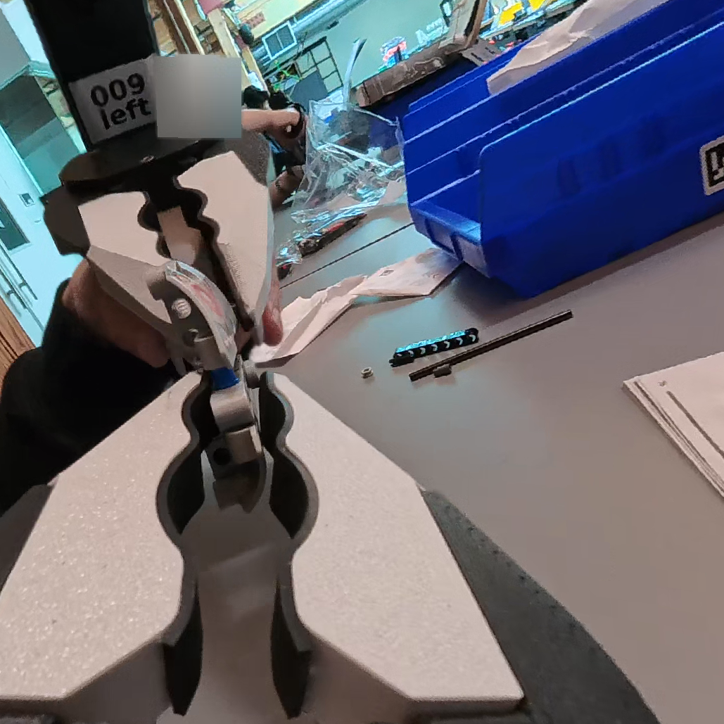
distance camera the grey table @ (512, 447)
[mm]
Roughly 274 mm.
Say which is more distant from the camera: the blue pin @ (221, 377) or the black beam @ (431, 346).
The black beam is further.
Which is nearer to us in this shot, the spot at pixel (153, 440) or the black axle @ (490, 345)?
The spot at pixel (153, 440) is nearer the lens.
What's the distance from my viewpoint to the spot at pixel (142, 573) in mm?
Around 70 mm.
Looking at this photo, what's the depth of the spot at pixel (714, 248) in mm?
Approximately 377 mm.
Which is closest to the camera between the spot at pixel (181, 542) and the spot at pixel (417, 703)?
The spot at pixel (417, 703), I think.
